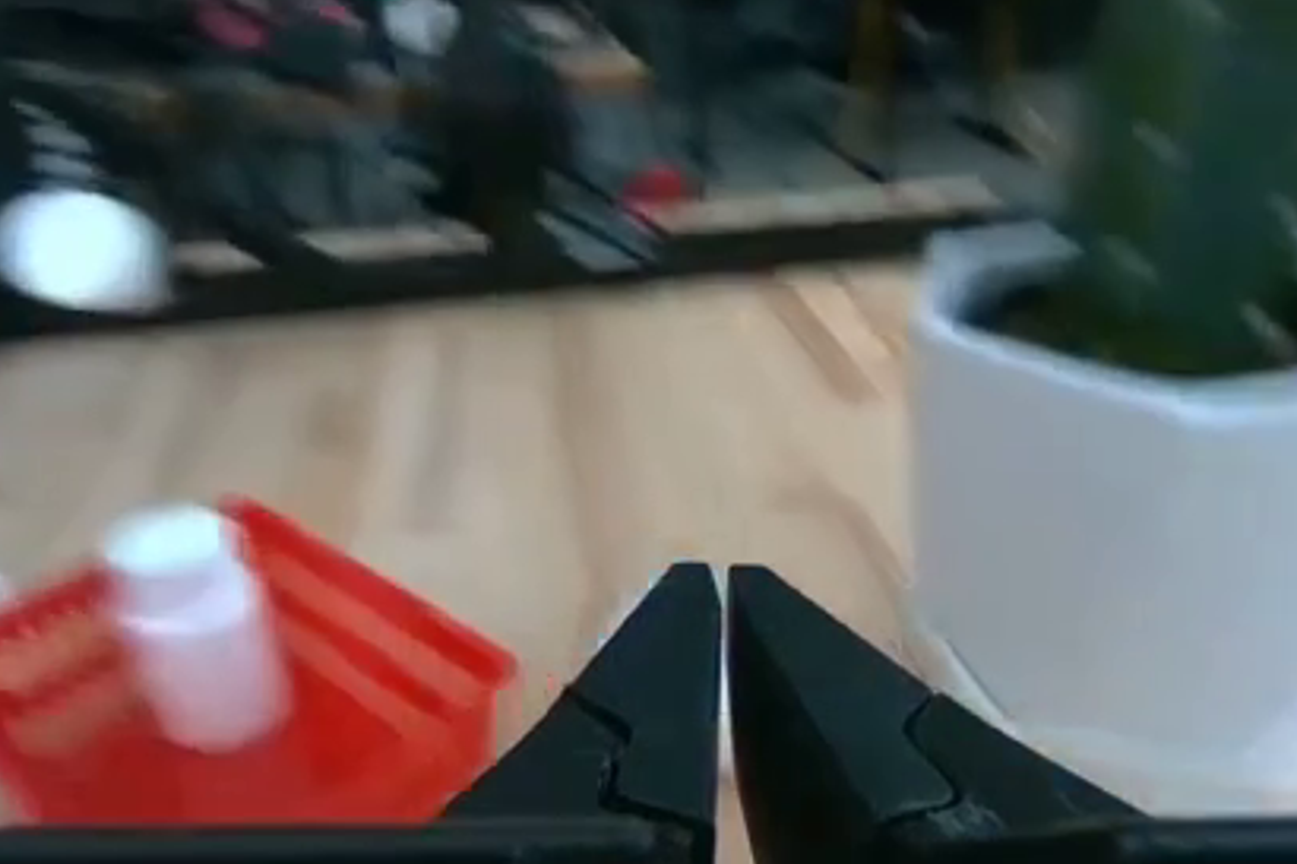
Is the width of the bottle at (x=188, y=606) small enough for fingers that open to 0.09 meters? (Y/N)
Y
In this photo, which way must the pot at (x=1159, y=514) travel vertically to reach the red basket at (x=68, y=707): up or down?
down
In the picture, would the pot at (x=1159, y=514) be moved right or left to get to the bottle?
left
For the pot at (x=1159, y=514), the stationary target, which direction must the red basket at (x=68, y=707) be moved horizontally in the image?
right
